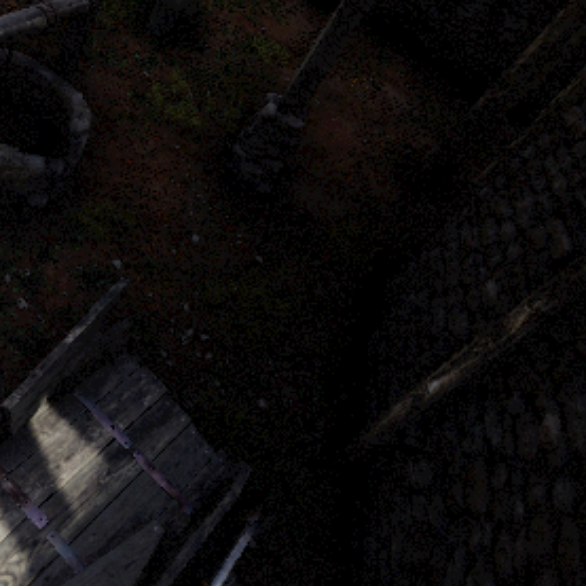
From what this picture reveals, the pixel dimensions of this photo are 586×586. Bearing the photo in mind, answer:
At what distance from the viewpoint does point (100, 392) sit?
5651mm

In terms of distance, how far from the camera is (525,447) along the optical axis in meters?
5.47

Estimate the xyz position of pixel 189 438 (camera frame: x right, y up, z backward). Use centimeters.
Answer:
(-90, -114, -585)

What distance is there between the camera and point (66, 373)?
17.0 feet

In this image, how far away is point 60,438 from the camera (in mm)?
5217

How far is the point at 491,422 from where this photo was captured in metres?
5.95

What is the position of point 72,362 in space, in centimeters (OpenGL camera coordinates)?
(-172, -51, -521)

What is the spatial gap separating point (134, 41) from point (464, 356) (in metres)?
6.78

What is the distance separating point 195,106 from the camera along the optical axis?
916 centimetres

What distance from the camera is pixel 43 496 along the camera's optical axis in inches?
192

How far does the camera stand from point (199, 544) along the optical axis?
16.4ft

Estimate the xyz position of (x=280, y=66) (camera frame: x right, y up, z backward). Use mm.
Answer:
(-247, 3990, -11429)

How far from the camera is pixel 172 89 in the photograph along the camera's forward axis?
30.9 ft
